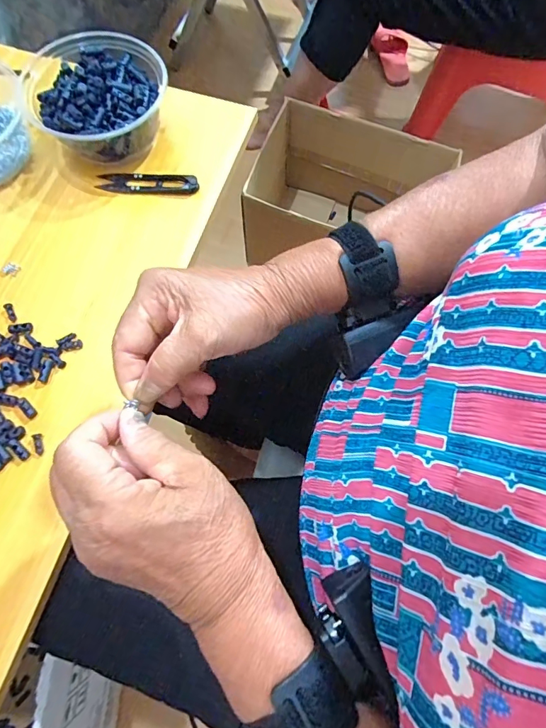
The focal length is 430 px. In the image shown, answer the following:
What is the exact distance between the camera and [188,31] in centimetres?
120.2

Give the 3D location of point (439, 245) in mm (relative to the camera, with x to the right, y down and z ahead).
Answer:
(106, -76, 266)

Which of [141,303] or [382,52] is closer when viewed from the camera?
[141,303]

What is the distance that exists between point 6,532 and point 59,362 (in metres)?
0.136

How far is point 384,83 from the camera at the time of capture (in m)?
1.130

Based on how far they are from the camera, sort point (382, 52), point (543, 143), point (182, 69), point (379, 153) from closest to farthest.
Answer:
point (543, 143)
point (379, 153)
point (382, 52)
point (182, 69)

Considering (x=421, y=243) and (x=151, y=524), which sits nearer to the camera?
(x=151, y=524)

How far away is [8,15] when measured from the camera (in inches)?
30.87

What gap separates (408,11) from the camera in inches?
29.07

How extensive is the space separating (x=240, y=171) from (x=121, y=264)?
2.326ft

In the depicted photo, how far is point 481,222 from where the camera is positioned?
260 millimetres

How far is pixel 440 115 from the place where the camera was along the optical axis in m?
0.992

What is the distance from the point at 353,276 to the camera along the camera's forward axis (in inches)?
10.56

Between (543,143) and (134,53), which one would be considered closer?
(543,143)

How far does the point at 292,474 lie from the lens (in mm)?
435

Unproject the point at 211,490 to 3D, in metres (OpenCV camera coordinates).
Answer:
(-0.033, 0.067, 0.230)

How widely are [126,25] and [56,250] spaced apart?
1012 millimetres

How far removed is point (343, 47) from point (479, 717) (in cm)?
100.7

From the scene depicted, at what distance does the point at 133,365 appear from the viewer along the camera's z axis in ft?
0.866

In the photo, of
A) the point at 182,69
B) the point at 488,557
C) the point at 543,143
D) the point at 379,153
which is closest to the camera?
the point at 488,557

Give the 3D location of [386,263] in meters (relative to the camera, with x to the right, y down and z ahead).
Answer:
(0.072, -0.065, 0.267)

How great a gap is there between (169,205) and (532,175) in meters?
0.316

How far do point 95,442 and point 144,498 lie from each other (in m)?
0.045
